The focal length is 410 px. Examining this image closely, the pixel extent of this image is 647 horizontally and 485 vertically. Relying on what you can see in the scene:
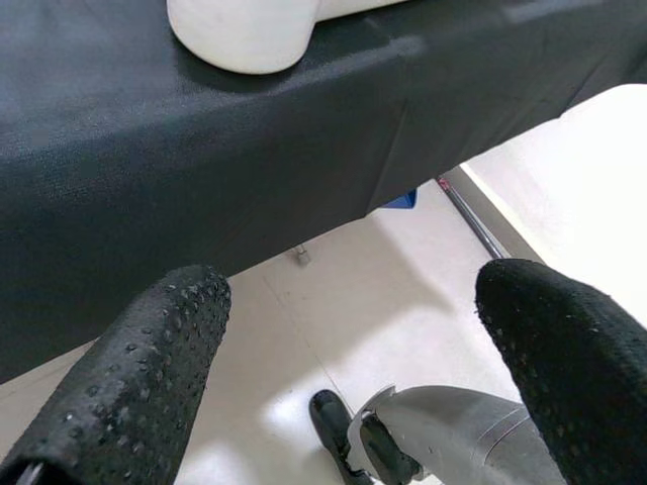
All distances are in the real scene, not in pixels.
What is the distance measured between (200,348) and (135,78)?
13.2 centimetres

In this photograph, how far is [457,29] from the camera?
0.768 ft

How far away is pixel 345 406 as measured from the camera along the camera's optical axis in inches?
30.54

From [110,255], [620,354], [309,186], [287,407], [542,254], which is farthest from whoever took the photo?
[542,254]

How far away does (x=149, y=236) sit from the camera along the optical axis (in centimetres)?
19.4

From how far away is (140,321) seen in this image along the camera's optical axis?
7.0 cm

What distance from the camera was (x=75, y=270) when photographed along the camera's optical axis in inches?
7.24

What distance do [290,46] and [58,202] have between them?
112 millimetres

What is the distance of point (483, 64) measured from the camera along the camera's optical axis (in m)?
0.252

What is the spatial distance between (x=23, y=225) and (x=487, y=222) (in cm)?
106.4

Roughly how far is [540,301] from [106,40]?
18.5 centimetres

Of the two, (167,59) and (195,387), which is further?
(167,59)

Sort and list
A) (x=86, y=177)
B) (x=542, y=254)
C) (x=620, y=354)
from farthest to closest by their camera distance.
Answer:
(x=542, y=254)
(x=86, y=177)
(x=620, y=354)

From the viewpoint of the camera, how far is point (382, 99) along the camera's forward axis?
0.218 metres

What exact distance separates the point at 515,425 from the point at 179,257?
0.875 feet

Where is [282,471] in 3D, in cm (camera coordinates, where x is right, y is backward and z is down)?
(-8.2, -75.1, 42.3)

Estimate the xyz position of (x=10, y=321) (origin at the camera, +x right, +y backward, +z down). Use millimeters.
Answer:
(-145, -187, 37)

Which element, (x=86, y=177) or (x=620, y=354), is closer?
(x=620, y=354)

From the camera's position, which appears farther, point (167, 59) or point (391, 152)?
point (391, 152)

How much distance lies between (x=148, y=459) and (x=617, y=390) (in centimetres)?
7.0

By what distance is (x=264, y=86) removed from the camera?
0.182 metres

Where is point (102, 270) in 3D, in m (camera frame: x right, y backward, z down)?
(-0.106, -0.193, 0.014)

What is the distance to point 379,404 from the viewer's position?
470mm
